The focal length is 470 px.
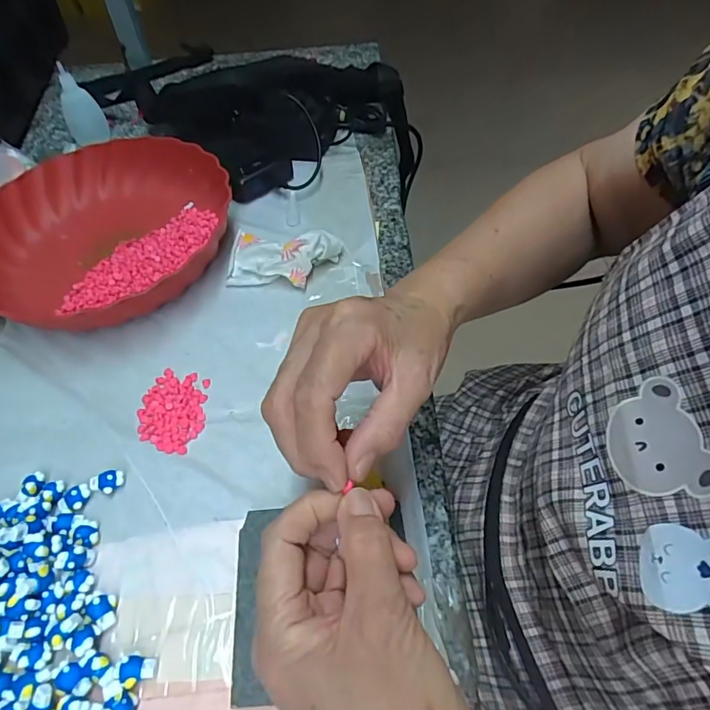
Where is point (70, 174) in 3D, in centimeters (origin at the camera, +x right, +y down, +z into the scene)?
(-30.6, -19.4, 49.6)

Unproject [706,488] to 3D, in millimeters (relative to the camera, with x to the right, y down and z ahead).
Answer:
(136, 52, 192)

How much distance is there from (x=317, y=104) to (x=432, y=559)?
485 millimetres

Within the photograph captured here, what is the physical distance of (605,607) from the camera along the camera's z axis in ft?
0.760

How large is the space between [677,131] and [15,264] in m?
0.541

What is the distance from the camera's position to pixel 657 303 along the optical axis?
227mm

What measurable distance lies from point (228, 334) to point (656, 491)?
0.308 meters

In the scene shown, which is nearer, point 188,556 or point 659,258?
point 659,258

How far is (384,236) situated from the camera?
0.478 metres

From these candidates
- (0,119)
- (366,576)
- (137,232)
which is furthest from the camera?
(0,119)

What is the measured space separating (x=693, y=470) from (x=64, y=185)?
0.582 meters

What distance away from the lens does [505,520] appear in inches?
13.51

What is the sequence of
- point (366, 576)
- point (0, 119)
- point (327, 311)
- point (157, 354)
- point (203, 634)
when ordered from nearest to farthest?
point (366, 576) < point (327, 311) < point (203, 634) < point (157, 354) < point (0, 119)

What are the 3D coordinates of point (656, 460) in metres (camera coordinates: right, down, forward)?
(0.128, 0.045, 0.211)

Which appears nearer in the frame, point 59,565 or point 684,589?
point 684,589

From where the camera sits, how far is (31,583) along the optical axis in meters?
0.257

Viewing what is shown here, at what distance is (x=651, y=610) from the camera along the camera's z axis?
0.626ft

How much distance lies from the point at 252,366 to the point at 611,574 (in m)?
0.268

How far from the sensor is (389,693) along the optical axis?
0.499ft

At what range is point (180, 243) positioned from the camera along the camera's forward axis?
0.450 meters

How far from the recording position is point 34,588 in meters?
0.256

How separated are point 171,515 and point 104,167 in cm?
40.0

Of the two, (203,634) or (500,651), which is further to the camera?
(500,651)
